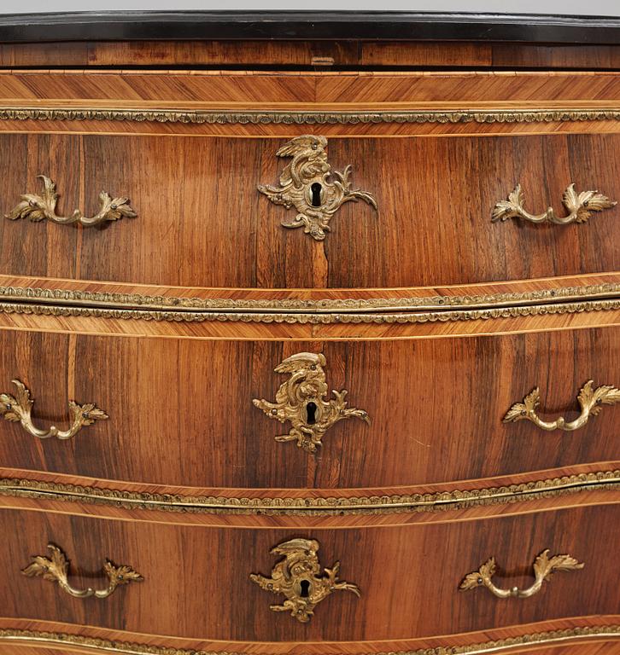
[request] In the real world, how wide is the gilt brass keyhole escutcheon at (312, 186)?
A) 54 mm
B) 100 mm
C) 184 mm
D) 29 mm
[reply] B
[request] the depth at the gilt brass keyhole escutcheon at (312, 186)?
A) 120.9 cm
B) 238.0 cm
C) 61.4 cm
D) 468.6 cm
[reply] A
